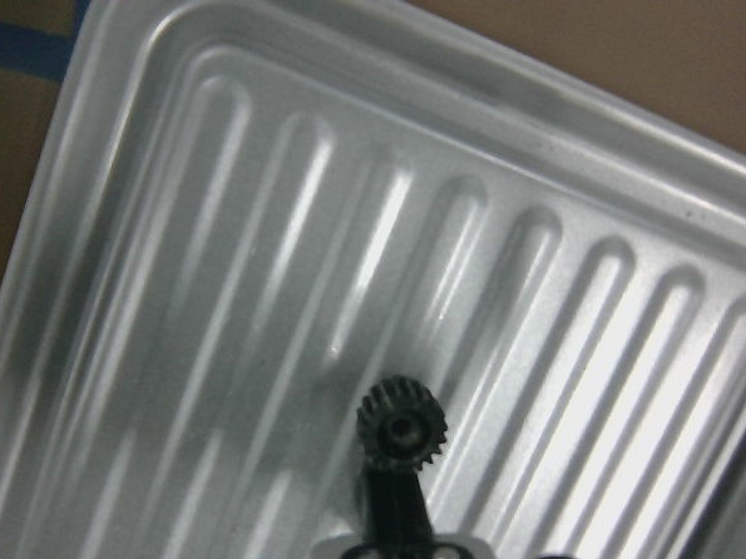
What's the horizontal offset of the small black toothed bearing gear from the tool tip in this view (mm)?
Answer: 2 mm right
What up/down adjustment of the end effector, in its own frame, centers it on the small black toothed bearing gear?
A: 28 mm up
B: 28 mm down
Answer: A
